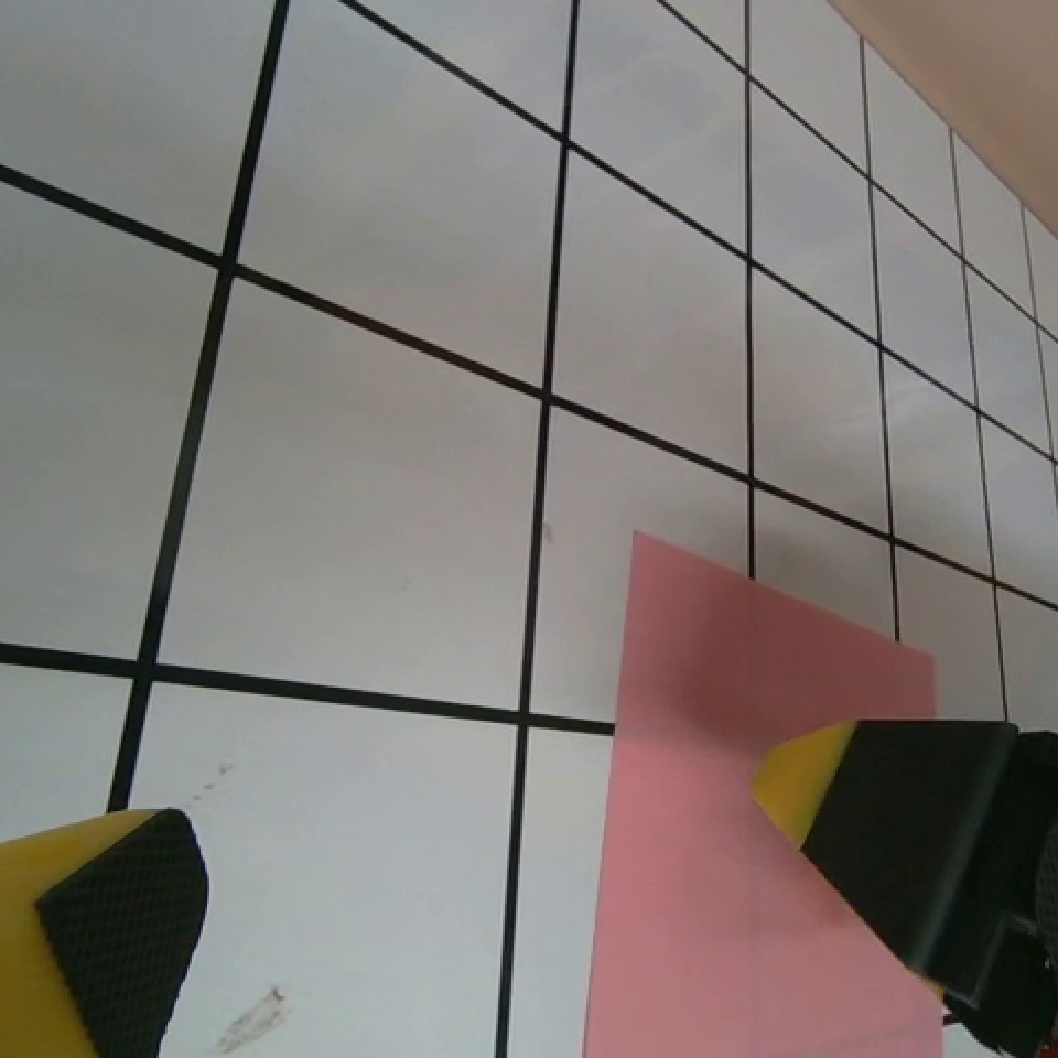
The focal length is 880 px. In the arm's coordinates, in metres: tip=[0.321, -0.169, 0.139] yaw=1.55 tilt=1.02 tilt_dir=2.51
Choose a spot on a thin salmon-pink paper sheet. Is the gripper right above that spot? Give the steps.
Thin salmon-pink paper sheet: pixel (728, 948)
Where the gripper would land: (203, 829)
Offset right in the image ≈ 0.168 m
Offset up in the image ≈ -0.039 m
Image right, in the arm's axes = (cos(yaw), sin(yaw)) = (cos(1.55), sin(1.55)) = (0.021, 1.000)
Image up, in the arm's axes = (-sin(yaw), cos(yaw)) = (-1.000, 0.021)
Move = offset right × image right + offset up × image up = 0.168 × (0.021, 1.000) + (-0.039) × (-1.000, 0.021) = (0.043, 0.167) m
Target = tip + move = (0.321, -0.169) + (0.043, 0.167) = (0.364, -0.002) m
Distance to move = √(0.043² + 0.167²) = 0.172 m
Lined up (within 0.02 m)? 0.172 ≥ 0.02, so no
